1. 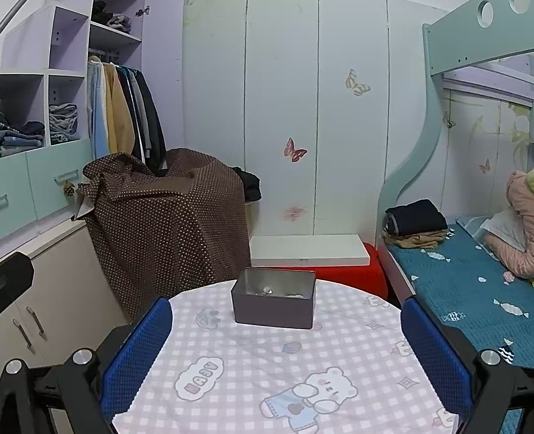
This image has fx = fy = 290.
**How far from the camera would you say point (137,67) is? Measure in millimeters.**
roughly 1346 mm

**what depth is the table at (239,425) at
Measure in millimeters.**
roughly 292 mm

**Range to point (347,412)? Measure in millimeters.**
roughly 297 mm

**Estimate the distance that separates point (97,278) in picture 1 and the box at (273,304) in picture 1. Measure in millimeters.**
roughly 849 mm

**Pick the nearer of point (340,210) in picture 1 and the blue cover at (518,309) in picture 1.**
the blue cover at (518,309) in picture 1

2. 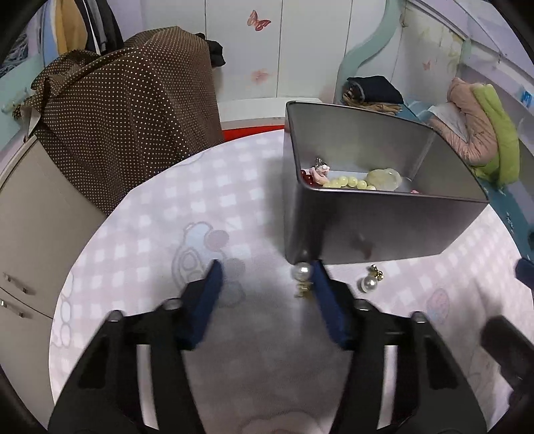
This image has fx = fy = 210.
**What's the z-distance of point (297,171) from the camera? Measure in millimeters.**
roughly 83 mm

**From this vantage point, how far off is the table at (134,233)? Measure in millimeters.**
roughly 138 mm

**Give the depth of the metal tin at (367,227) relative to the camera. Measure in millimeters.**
roughly 90 mm

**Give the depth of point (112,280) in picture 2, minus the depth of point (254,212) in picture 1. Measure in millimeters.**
-1550 mm

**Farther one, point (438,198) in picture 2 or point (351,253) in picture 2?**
point (351,253) in picture 2

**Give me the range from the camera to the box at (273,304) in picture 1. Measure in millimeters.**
roughly 467 mm

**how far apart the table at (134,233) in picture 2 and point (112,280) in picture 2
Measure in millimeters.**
roughly 42 mm

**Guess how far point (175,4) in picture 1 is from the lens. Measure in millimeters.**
roughly 1240 mm

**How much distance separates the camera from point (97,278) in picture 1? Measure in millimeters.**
roughly 965 mm

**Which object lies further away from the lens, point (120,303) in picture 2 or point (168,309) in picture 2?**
point (120,303) in picture 2

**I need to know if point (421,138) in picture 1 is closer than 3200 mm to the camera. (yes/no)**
yes

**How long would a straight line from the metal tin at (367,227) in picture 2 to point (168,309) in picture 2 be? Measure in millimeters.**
roughly 97 mm

